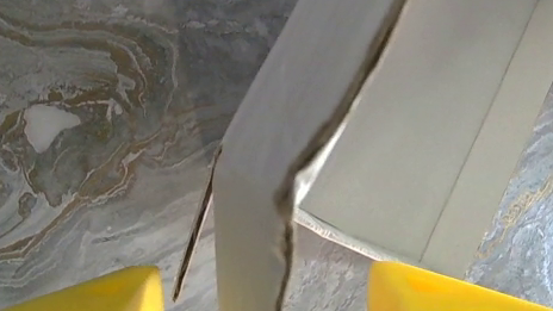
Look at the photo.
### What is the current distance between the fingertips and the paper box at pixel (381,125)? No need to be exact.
7 in

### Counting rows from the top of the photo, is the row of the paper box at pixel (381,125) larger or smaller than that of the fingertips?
smaller

